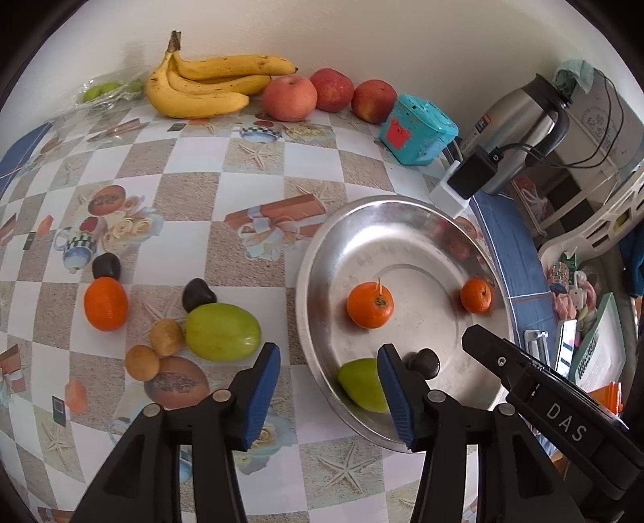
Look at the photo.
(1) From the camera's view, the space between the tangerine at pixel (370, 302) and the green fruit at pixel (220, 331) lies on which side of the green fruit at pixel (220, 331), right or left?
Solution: right
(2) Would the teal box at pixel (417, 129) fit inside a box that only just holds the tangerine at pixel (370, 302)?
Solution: no
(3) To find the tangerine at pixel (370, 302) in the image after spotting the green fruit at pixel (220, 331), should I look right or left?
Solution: right
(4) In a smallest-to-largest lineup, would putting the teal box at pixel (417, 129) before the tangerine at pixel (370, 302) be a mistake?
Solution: yes
